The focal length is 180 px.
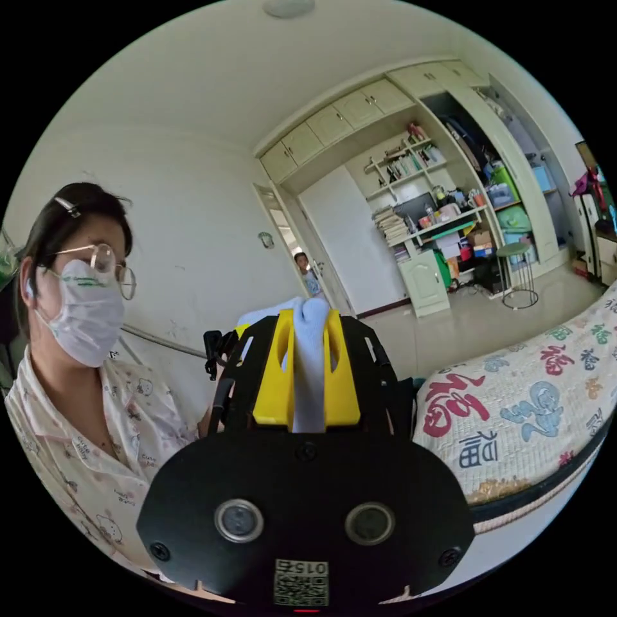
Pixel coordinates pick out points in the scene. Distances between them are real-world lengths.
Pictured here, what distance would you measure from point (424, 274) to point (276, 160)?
4.238 m

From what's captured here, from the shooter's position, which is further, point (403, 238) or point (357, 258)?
point (357, 258)

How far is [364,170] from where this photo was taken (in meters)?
3.233

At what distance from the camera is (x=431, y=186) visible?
2.572 m

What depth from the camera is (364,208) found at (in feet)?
11.930

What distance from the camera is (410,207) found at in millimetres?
2858

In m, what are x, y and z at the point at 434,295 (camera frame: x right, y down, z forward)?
(2.405, -0.393, 2.838)

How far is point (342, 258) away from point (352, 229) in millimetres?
748

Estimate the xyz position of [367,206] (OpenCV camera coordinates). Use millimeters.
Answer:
(1453, -2543, 3579)

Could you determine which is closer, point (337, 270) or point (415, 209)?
point (415, 209)

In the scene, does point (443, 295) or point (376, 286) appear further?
point (376, 286)

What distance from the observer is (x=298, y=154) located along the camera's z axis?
3128 mm

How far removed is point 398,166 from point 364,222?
1504 mm

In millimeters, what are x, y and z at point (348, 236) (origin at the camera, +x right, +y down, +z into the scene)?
(1071, -1962, 4102)

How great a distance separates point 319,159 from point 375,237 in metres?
2.210

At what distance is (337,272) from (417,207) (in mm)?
2508

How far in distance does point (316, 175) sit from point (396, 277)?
3.210 meters

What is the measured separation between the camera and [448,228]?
2386 millimetres

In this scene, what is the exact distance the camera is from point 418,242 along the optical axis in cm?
274.0

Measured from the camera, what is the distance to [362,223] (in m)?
3.793

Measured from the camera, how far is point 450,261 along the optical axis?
2706 mm
